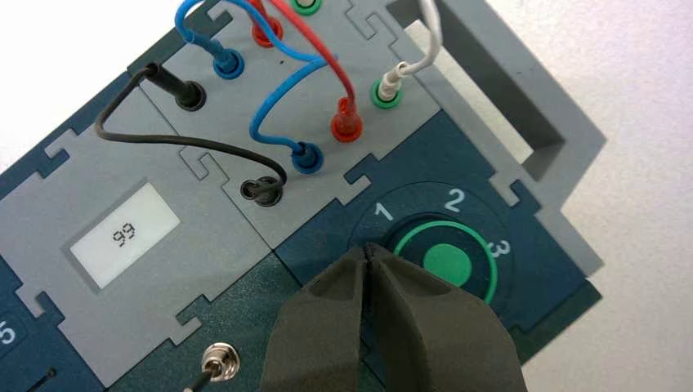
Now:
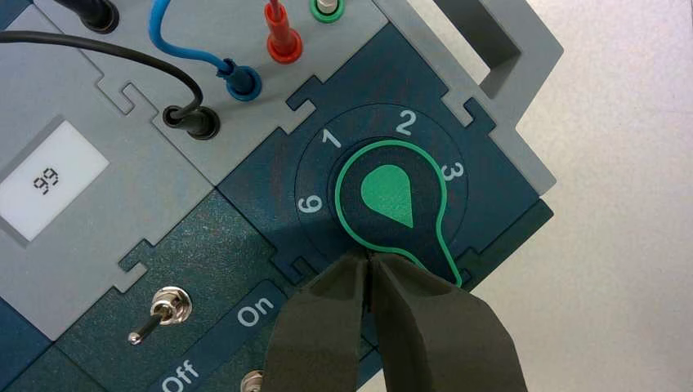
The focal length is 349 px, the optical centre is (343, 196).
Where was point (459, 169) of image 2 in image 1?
[505, 247]
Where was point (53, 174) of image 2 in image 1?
[131, 229]
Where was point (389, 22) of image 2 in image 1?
[441, 109]
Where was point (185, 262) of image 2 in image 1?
[238, 320]
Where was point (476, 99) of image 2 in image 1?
[522, 181]
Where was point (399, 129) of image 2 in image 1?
[448, 206]
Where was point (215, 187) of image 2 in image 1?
[272, 250]
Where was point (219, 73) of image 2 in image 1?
[293, 154]
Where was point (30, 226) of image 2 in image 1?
[104, 275]
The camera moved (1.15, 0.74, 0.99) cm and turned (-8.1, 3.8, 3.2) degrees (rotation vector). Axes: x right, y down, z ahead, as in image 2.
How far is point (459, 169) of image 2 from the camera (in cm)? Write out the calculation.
Same point in image 1: (505, 247)
Lens distortion: small
Corrected for the turn = (505, 247) rotated by (8.1, -3.8, -3.2) degrees = (478, 188)
Parallax in x = 478 - 459 = 19 px
Pixels from centre = 478 - 343 = 135 px
Depth = (focal length · move right - pixels from centre · move ahead) / parallax = (349 · 1.15 - 135 · 0.99) / 19 = (401.35 - 133.65) / 19 = 267.7 / 19 = 14.1 cm
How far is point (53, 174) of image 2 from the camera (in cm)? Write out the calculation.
Same point in image 1: (131, 229)
Lens distortion: small
Corrected for the turn = (131, 229) rotated by (8.1, -3.8, -3.2) degrees = (100, 193)
Parallax in x = 100 - 53 = 47 px
Pixels from centre = 100 - 343 = -243 px
Depth = (focal length · move right - pixels from centre · move ahead) / parallax = (349 · 1.15 - (-243) · 0.99) / 47 = (401.35 - (-240.57)) / 47 = 641.92 / 47 = 13.7 cm
